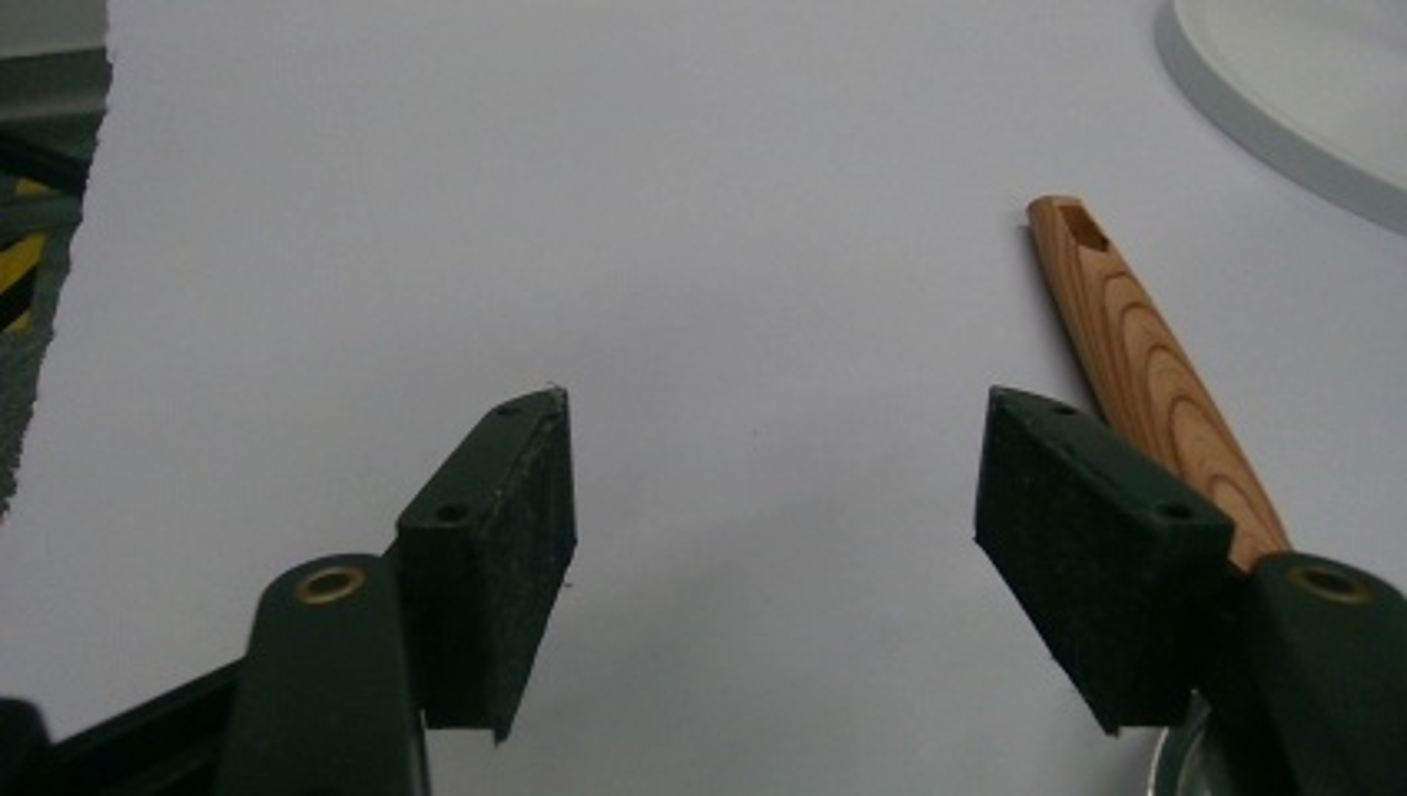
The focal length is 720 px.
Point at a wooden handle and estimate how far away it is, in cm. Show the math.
Location: (1149, 393)
Edges: (1104, 409), (1187, 360)
Apparent span = √((1187 - 1104)² + (409 - 360)²) = 96 px
Actual span ≈ 2.1 cm
Depth = focal length · actual span / apparent span = 720 · 2.1 / 96 = 15.8 cm
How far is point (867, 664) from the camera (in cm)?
13.3
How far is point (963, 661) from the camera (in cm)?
13.4
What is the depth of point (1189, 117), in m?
0.252
